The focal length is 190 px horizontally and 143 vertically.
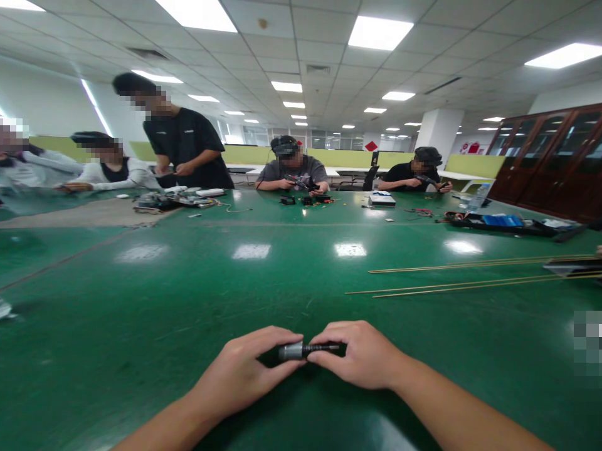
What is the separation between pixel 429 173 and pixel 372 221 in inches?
38.08

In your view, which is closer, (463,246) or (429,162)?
(463,246)

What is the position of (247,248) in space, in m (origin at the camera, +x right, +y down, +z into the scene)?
(-0.169, 0.100, 0.696)

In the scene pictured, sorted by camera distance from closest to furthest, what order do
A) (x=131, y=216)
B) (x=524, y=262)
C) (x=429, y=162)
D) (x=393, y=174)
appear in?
(x=524, y=262) → (x=131, y=216) → (x=429, y=162) → (x=393, y=174)

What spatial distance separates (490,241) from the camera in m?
0.643

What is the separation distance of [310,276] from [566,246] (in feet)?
3.376

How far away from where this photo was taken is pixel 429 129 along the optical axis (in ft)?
16.183

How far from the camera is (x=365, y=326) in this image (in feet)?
0.865

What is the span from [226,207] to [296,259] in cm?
73.9

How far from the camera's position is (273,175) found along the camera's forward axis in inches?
64.89

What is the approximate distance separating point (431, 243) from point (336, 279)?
0.432 m

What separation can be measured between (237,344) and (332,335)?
123 mm

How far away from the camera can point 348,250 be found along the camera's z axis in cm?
63.5

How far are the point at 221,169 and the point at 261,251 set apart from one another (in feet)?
4.315

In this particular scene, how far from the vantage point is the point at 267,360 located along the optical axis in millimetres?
271

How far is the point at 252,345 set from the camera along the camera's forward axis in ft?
0.835

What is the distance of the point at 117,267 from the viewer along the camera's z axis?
637 mm

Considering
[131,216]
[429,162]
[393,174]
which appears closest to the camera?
[131,216]

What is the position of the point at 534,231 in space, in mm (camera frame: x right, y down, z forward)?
(1043, 34, 689)

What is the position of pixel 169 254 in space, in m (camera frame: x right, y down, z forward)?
(-0.395, 0.120, 0.691)

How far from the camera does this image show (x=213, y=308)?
448 mm

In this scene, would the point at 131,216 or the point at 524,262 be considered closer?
the point at 524,262

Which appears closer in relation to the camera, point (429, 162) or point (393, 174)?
point (429, 162)
